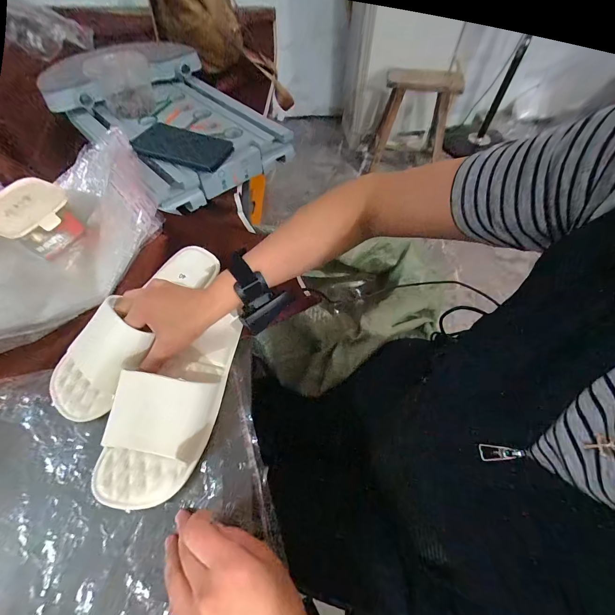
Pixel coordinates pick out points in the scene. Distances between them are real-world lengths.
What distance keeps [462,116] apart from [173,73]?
2.355 metres

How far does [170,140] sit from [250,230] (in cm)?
22.4

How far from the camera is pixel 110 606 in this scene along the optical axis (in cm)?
26.7

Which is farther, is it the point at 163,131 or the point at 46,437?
the point at 163,131

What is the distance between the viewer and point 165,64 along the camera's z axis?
682 millimetres

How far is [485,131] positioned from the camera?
7.381 feet

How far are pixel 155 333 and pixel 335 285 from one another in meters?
0.627

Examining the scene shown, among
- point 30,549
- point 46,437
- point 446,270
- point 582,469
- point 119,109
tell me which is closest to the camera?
point 582,469

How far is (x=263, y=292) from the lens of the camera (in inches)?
14.11

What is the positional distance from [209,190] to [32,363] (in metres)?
0.383

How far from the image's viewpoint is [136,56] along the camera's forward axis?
0.576 metres

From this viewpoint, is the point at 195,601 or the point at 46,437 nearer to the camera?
the point at 195,601

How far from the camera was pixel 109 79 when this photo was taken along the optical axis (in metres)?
0.586

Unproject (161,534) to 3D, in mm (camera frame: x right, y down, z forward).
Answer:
(-147, 228, 296)

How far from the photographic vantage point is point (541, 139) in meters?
0.223

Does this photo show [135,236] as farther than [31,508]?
Yes

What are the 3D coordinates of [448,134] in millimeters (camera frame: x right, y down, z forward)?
(1137, -1390, 2375)

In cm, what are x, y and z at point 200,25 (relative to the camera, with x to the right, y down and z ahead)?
(-29.0, -76.8, 80.3)

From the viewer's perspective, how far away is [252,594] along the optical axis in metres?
0.222

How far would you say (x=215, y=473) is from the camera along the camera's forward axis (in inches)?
12.57

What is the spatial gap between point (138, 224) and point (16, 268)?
0.231 metres

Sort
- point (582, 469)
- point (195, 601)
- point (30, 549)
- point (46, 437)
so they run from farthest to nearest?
point (46, 437) → point (30, 549) → point (195, 601) → point (582, 469)

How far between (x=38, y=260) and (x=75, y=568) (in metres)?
0.427
